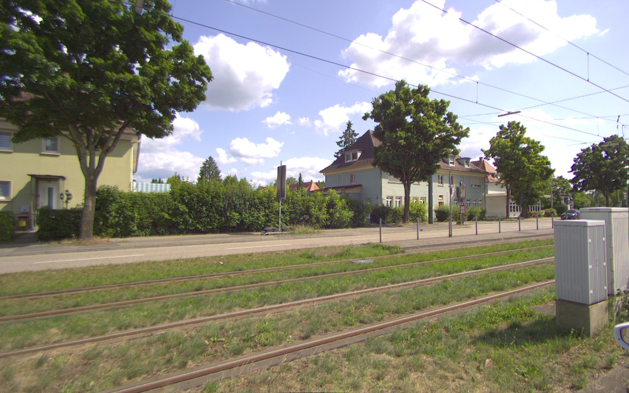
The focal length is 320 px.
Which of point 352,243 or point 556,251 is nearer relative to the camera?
point 556,251

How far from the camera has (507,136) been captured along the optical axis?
4365 cm

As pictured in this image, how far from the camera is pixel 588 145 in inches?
2314

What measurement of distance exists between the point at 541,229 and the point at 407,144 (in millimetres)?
12043

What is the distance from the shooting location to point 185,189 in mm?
18988

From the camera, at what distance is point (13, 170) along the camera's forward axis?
19.2m

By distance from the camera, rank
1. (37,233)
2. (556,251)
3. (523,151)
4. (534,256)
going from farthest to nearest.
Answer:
(523,151), (37,233), (534,256), (556,251)

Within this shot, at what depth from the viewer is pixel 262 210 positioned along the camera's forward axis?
21.7 metres

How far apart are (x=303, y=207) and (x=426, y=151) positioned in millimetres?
11648

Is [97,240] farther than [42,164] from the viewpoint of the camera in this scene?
No

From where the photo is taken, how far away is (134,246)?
1204cm

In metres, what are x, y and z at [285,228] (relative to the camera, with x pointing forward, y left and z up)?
(19.48, 1.90, -1.71)

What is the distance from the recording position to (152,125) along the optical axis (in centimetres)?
1613

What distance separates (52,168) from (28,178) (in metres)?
1.55

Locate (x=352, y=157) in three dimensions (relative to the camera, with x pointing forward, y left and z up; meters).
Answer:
(38.98, -4.36, 4.77)

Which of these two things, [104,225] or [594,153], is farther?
[594,153]

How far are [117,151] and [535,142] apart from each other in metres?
45.8

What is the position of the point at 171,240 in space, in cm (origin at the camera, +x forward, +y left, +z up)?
(1398, 630, -174)

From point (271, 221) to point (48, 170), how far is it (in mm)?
14209

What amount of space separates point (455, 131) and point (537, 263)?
20507mm

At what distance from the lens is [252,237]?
14919 mm

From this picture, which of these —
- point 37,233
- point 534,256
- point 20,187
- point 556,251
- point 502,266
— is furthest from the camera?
point 20,187

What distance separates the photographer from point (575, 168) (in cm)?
5848
